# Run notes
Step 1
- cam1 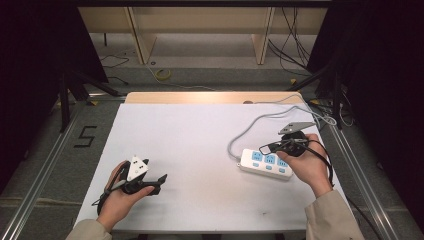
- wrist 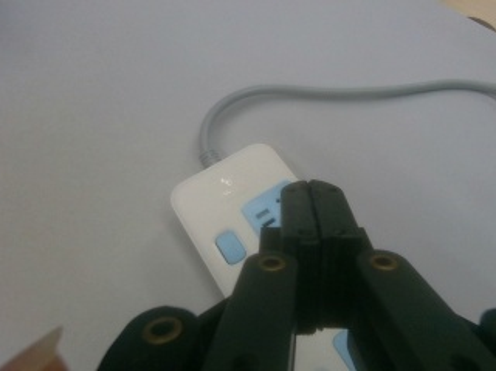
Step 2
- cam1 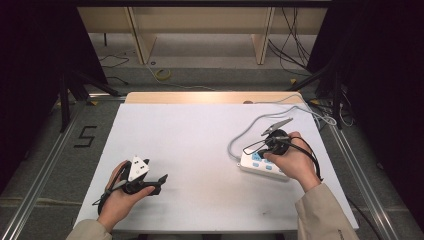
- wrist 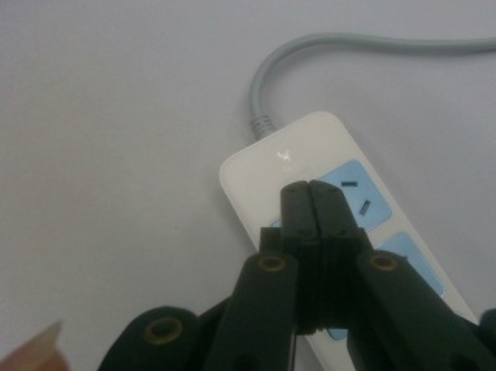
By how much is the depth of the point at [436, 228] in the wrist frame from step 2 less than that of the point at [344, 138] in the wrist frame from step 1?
64 millimetres
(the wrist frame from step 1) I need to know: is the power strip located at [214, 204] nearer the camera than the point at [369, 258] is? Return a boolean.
False
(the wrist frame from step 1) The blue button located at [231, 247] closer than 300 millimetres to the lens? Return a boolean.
True
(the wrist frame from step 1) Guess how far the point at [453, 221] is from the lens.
~213 millimetres
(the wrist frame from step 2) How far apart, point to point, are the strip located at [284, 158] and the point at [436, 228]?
~96 millimetres
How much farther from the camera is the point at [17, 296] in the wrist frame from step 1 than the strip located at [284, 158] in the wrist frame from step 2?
37 millimetres
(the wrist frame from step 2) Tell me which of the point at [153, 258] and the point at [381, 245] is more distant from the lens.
The point at [153, 258]
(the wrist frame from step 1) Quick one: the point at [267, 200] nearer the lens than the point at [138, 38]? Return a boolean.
True
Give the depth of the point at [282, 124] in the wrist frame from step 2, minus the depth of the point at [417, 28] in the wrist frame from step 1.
-89 millimetres
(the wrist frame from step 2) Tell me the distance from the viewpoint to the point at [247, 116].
~209 millimetres
